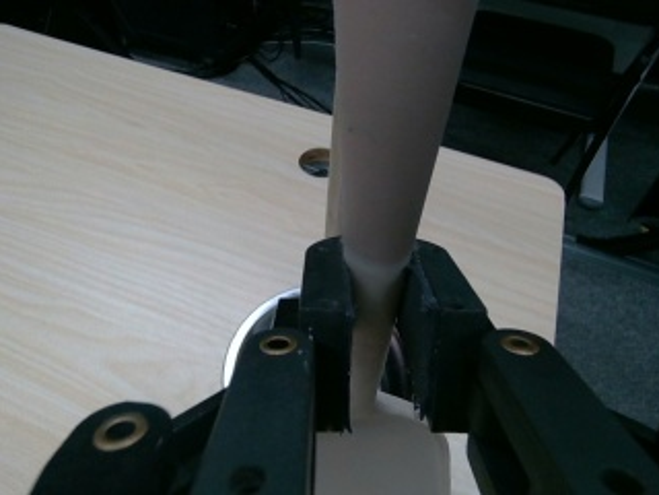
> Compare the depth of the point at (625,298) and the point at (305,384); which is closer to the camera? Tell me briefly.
That's the point at (305,384).
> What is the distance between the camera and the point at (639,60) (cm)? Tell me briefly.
Approximately 102.7 cm.
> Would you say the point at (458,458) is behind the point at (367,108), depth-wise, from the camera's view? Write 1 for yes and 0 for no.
1
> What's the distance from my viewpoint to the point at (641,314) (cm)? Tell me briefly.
114.2 cm, roughly.
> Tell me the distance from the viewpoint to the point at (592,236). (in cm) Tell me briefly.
The camera is 131.1 cm from the point at (592,236).
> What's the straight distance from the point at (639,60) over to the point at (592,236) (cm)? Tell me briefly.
Close to 49.3 cm.
